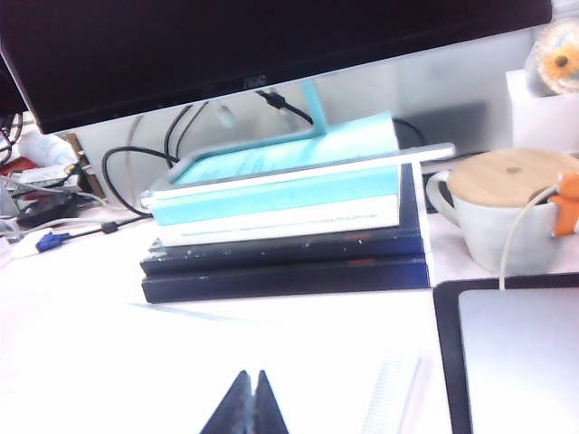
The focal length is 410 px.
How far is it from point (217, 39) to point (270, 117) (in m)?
0.16

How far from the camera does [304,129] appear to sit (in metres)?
0.52

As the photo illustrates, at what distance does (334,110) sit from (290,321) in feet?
1.07

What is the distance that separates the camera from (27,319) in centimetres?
46.6

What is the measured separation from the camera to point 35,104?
45.9 centimetres

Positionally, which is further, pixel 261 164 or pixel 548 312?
pixel 261 164

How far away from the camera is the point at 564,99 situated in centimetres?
35.4

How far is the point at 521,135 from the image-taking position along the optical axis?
380mm

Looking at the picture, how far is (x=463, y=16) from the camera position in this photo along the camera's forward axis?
35.4 centimetres

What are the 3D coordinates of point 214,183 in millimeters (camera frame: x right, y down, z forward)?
(-81, -32, 418)

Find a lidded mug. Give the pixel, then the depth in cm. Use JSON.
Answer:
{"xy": [492, 218], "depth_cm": 32.0}

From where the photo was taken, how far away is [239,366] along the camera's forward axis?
328 mm

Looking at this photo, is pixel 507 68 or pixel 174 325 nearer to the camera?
pixel 174 325

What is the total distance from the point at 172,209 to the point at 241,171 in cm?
8.4

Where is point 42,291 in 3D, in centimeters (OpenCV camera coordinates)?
(-31.6, 9.5, 51.7)

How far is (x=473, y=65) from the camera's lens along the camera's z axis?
1.699 ft

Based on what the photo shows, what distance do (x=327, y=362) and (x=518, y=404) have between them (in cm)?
13.2

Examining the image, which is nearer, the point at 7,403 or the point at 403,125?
the point at 7,403
